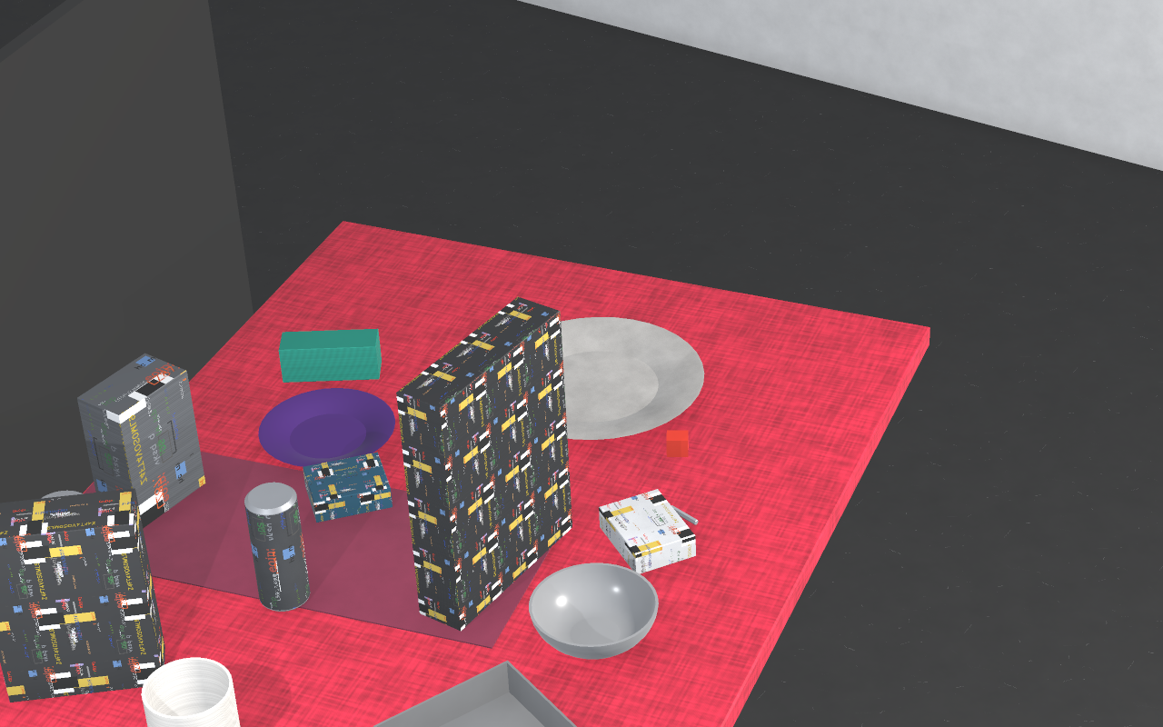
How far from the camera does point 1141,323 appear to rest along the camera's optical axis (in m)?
4.172

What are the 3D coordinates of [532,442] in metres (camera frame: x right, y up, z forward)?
(-0.050, -0.081, 2.361)

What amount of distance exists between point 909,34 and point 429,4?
3.987 feet

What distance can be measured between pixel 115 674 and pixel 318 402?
19.69 inches

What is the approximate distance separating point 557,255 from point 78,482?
1.711 meters

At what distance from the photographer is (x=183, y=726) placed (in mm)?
2145

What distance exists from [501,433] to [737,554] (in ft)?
1.012

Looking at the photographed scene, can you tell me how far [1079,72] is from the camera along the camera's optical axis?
4.626 metres

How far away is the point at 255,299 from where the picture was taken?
436.7 cm

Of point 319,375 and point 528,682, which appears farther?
point 319,375

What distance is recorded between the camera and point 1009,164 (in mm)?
4675

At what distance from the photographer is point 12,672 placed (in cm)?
227.2

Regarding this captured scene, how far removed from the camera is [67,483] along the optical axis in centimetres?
286.1

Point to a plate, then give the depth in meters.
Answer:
(326, 426), 2.656 meters

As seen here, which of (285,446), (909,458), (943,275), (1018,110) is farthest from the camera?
(1018,110)

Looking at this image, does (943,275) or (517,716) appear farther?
(943,275)

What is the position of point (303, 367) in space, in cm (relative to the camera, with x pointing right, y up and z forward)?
(-32.9, -0.5, 273.2)

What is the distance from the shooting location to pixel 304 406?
267.9 cm
